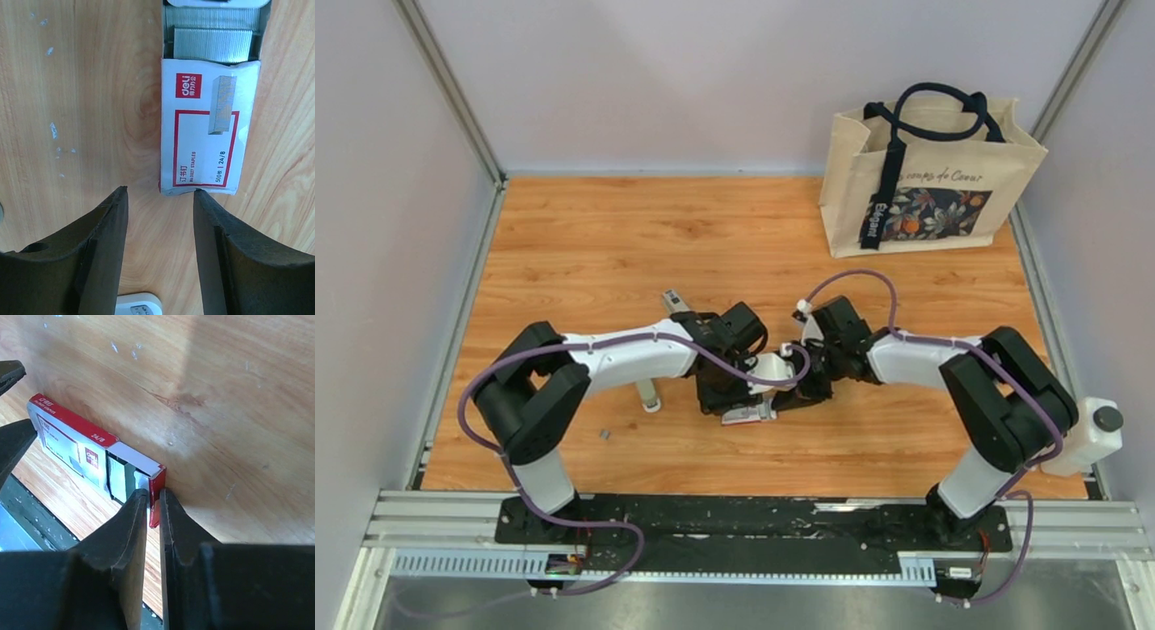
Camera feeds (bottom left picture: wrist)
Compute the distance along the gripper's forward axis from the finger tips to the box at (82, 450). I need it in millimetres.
27
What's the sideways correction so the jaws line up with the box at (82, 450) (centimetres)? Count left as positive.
3.2
